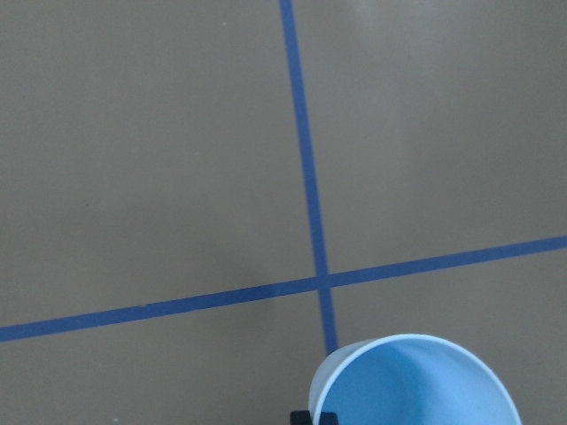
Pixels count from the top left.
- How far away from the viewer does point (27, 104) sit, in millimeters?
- Depth: 287 millimeters.
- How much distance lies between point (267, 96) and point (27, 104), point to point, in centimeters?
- Somewhere around 16.9 centimeters.
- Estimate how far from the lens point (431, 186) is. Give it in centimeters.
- Roughly 31.7 centimeters.
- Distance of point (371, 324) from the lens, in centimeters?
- 30.3 centimeters or so.
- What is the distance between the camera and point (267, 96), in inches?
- Depth: 12.1 inches.
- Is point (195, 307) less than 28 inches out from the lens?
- Yep.
